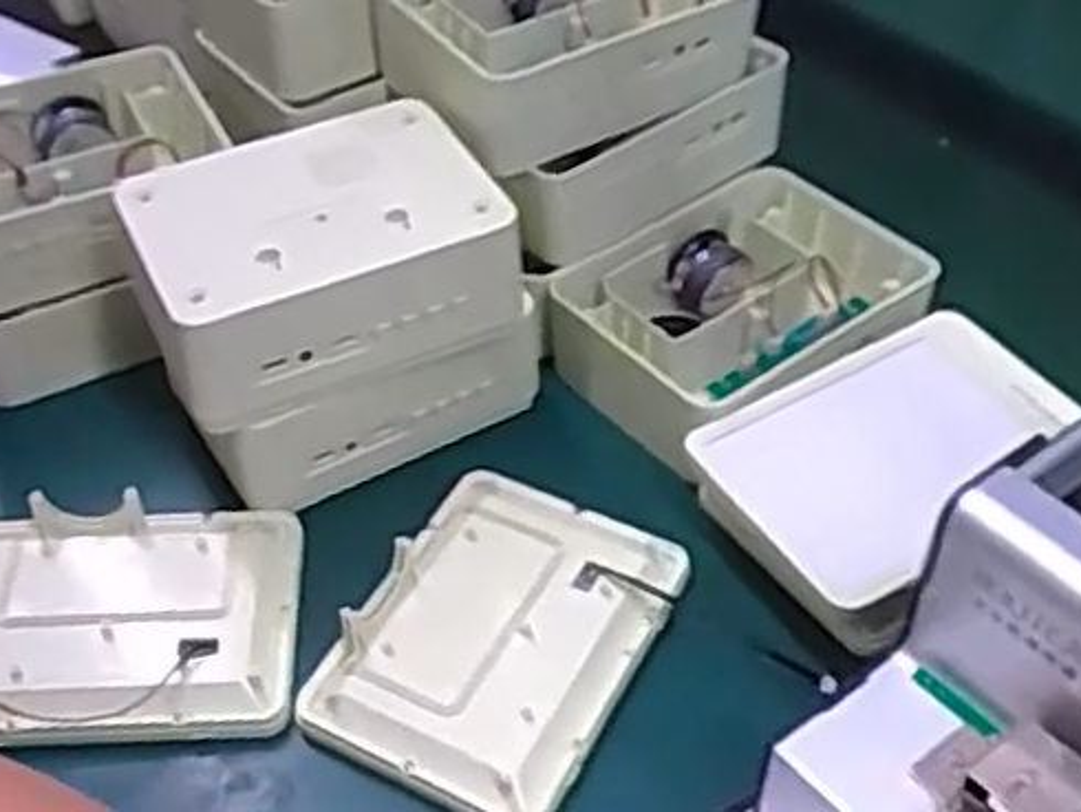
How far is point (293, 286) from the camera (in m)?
0.525
